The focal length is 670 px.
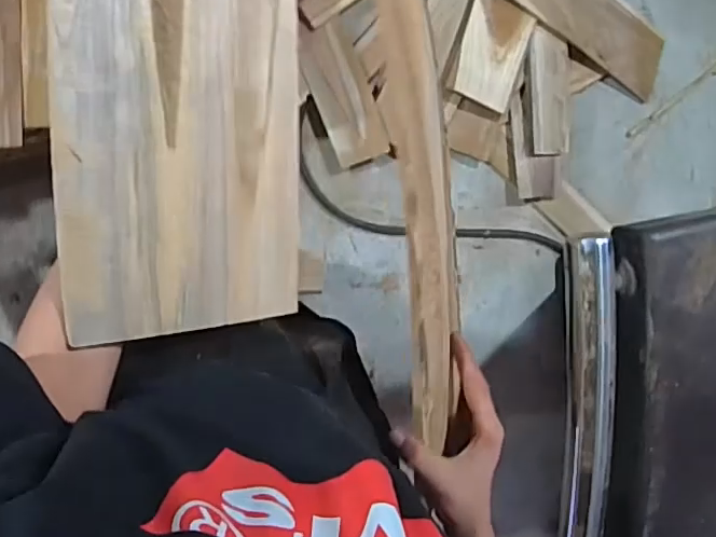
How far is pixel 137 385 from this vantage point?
1.432ft

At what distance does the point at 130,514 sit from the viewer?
24.7 cm

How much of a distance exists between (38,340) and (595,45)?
1383 millimetres

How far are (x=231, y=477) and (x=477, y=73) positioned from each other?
117.5cm

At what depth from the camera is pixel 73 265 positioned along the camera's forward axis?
0.39 metres

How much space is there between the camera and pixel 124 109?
1.302ft

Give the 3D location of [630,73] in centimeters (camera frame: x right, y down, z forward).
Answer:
(68.0, -43.3, 146.1)

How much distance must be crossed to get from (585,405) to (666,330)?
106 millimetres

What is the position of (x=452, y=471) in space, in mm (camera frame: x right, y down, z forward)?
(86, 172, 546)

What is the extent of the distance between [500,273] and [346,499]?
121.3 cm

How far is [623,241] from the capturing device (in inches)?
25.04

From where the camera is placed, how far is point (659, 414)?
0.61 m

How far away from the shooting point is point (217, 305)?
464 mm

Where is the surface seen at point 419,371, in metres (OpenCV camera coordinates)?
(0.051, 0.082, 0.527)

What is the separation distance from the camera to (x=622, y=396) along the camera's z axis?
63.6 centimetres

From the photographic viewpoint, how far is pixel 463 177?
1450 mm
